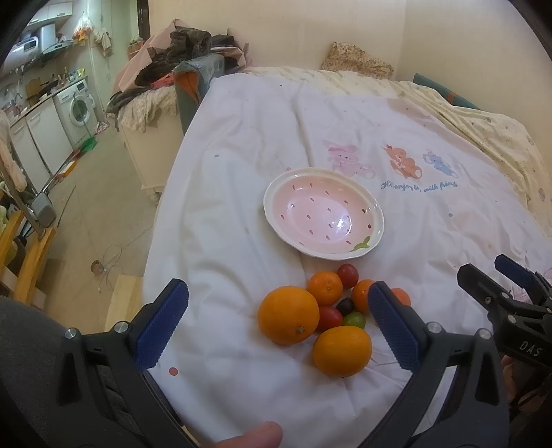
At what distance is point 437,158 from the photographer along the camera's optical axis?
19.93 inches

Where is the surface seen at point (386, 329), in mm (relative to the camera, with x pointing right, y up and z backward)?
(50, -50, -79)

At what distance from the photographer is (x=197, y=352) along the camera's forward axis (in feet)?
0.591

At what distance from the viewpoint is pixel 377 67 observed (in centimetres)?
127.2

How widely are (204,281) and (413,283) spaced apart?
0.964 ft

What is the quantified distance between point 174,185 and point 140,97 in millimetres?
538

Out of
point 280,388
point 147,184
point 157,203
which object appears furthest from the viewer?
point 157,203

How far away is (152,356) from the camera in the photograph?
2.39 inches

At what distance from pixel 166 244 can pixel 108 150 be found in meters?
1.930

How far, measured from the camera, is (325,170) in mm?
392

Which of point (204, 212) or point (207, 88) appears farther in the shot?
point (207, 88)

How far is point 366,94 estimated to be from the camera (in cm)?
84.8

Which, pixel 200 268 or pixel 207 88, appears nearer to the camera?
pixel 200 268

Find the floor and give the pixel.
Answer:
[86,221]

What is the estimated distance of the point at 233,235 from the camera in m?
0.280

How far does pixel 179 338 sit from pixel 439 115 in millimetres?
1246

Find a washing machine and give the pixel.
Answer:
(78,107)

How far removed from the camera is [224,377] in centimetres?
16.5

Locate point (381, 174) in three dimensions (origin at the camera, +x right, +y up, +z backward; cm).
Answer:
(23.5, 10.5, -42.9)
